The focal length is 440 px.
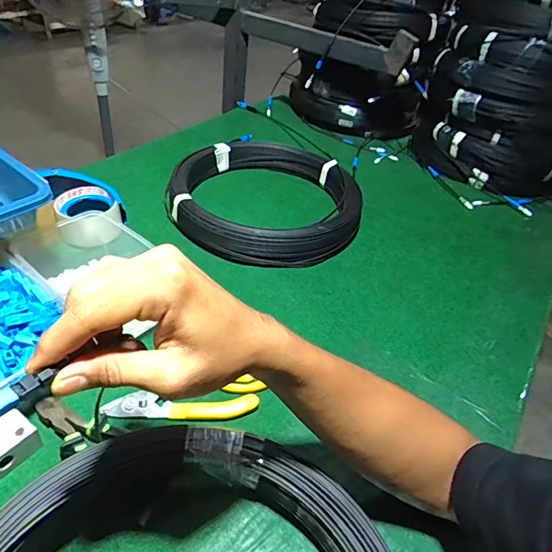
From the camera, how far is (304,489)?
1.115 feet

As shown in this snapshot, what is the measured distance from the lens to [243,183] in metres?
0.785

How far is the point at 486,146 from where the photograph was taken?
0.812 m

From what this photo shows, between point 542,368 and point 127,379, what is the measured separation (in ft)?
5.333

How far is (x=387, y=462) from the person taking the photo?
32.1 cm

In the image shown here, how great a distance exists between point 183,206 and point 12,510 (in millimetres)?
425

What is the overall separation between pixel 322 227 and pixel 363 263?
91mm

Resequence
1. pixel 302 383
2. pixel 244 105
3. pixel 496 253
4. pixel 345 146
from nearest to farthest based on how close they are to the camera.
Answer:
pixel 302 383 → pixel 496 253 → pixel 345 146 → pixel 244 105

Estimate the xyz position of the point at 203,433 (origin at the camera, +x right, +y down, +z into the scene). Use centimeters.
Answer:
(-5.9, 12.9, 35.9)

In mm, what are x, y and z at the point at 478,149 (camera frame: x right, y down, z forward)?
(378, -236, 822)

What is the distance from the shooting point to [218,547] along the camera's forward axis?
1.148ft

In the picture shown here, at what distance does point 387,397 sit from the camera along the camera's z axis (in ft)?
1.036

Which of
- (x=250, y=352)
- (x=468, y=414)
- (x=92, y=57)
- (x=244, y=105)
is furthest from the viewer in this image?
(x=92, y=57)

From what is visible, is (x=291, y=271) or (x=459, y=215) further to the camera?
(x=459, y=215)

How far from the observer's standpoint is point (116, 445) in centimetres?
34.4

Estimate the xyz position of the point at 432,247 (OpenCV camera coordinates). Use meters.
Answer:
(0.247, -0.044, 0.695)

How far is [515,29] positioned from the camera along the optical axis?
28.26 inches

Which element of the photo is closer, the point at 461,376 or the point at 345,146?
the point at 461,376

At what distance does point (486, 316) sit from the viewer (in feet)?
1.930

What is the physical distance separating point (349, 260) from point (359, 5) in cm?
48.8

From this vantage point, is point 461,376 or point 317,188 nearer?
point 461,376

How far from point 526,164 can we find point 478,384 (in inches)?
18.85

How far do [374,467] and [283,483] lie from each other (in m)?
0.072
